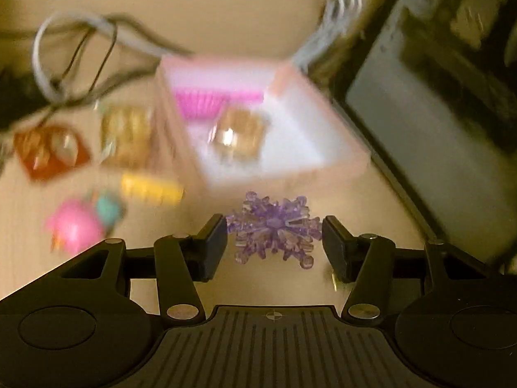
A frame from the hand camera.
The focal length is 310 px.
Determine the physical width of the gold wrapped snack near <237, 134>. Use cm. About 5.8 centimetres.
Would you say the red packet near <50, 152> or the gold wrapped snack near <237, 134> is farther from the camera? The gold wrapped snack.
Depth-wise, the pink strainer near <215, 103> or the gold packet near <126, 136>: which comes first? The gold packet.
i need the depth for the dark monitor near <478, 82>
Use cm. About 30.6 centimetres.
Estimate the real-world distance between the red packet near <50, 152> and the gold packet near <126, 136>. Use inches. About 3.3 inches.
